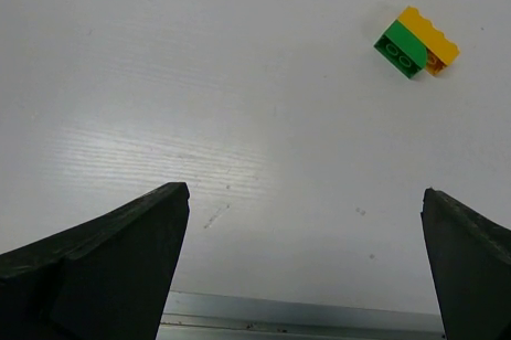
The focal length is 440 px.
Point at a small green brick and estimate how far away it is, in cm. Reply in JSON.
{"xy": [397, 44], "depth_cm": 38.0}
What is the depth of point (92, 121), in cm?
35.7
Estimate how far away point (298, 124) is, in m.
0.39
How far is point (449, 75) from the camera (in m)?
0.42
